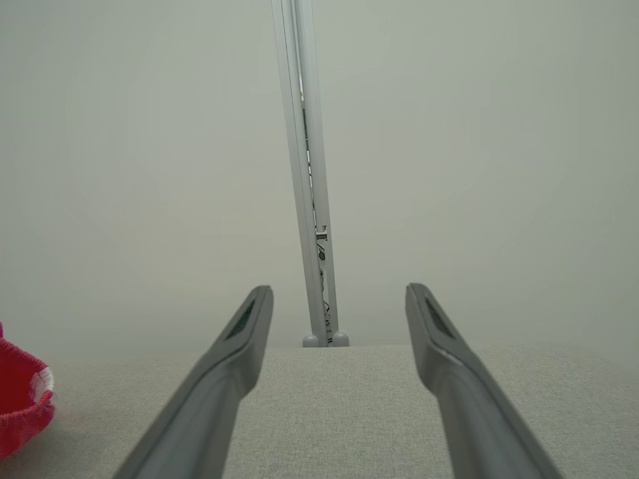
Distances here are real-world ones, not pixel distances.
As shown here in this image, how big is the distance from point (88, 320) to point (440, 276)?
0.851 m

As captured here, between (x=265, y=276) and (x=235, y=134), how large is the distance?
313 mm

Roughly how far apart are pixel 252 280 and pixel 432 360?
2.308 feet

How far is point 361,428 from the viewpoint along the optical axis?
31.3cm

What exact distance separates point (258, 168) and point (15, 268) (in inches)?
25.73

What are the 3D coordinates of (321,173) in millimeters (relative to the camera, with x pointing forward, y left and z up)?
(693, -5, 140)

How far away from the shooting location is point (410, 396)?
356 millimetres

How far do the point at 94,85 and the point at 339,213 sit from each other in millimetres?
576

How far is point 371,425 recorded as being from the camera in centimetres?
31.6

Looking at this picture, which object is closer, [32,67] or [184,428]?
[184,428]

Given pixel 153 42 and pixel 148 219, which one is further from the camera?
pixel 148 219

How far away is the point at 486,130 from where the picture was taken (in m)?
0.635

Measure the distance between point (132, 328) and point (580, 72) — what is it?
1.117 metres

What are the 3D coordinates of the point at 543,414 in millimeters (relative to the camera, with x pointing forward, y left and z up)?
(312, -224, -175)

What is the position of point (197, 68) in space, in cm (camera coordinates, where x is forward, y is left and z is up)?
(66.2, 24.5, 34.5)

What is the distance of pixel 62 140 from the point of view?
71.7 cm

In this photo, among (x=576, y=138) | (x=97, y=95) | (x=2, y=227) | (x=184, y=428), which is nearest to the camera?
(x=184, y=428)

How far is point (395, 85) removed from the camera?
2.090ft

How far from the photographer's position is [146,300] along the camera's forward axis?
0.790 m

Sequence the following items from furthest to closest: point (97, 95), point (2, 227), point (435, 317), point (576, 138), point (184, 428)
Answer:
point (2, 227), point (97, 95), point (576, 138), point (435, 317), point (184, 428)

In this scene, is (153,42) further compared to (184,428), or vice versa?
(153,42)

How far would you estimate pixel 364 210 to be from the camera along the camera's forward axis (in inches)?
27.70

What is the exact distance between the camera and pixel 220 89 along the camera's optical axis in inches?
26.29
